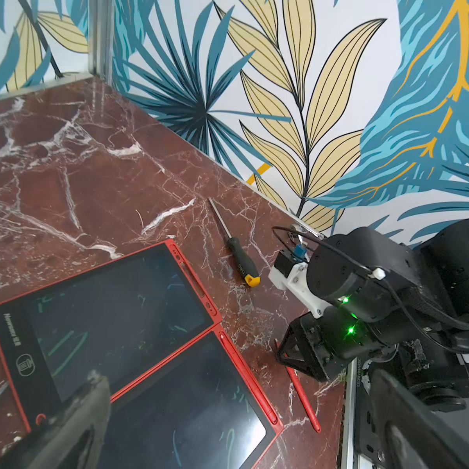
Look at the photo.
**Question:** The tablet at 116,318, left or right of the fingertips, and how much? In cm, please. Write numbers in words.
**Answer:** Left: fifteen centimetres.

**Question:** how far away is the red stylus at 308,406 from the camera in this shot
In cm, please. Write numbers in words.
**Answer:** Thirty-six centimetres.

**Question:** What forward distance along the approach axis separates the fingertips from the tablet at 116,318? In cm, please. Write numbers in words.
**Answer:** Eighteen centimetres.

